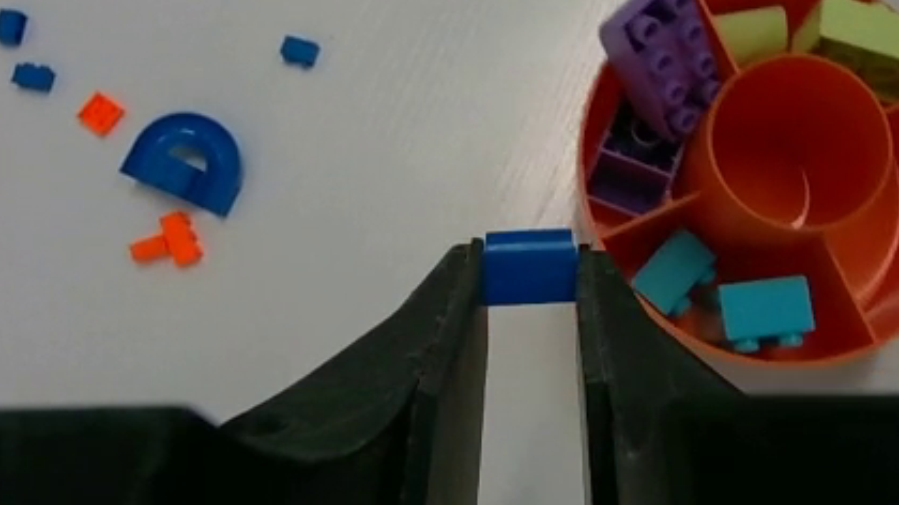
To be horizontally centred in the photo, the blue brick at (683, 262) would need to move left.
To be horizontally centred in the photo, the orange tray at (823, 185) would need to move left.
Toward the blue lego at (157, 163), the blue brick at (683, 262) must move in the image in this vertical direction: up.
Horizontal move in the image needed to bring the orange tray at (823, 185) to the blue lego at (157, 163): left.
The orange tray at (823, 185) is the target; the vertical direction the blue brick at (683, 262) needs to travel in the image is up.
